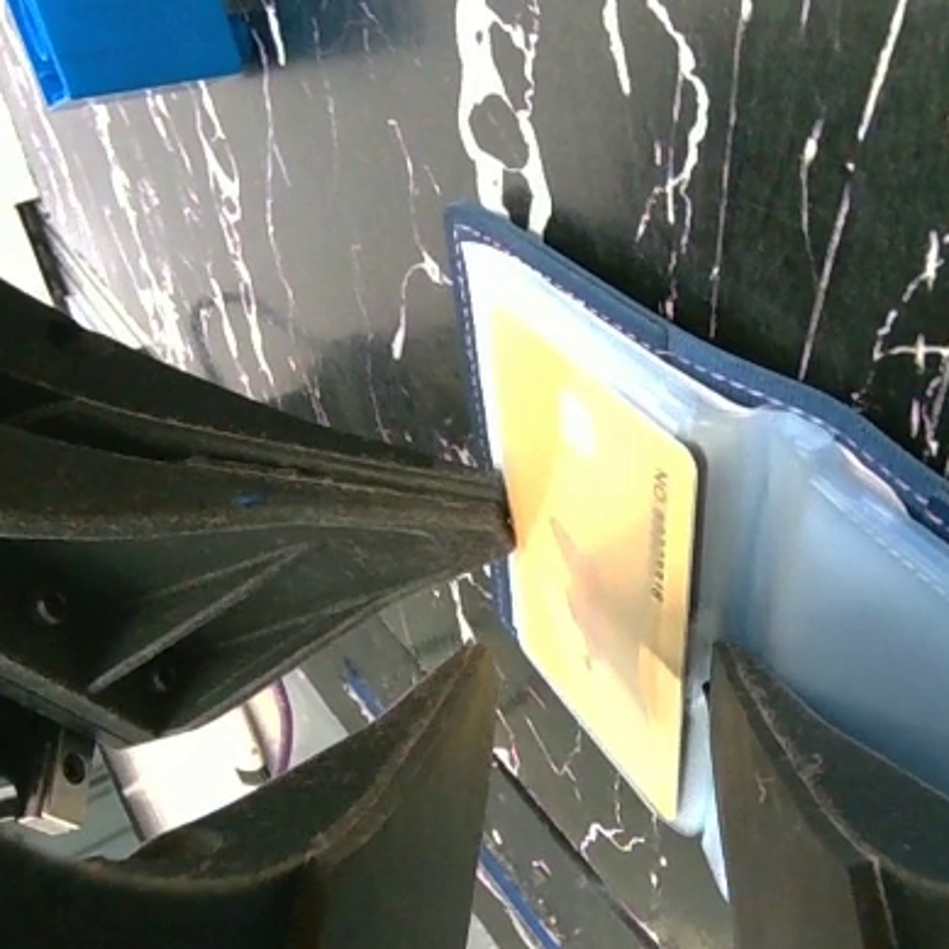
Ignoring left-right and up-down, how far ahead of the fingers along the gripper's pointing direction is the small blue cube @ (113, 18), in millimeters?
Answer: Looking down the gripper's axis, the fingertips are behind the small blue cube @ (113, 18) by 130 millimeters.
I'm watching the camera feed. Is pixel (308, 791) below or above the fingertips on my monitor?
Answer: In the 2D image, pixel (308, 791) is below the fingertips.
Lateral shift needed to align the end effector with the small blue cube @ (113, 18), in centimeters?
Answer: Lining my fingers up with the small blue cube @ (113, 18) takes a sideways move of 10.3 centimeters to the left.
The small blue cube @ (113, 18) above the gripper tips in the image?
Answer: Yes.
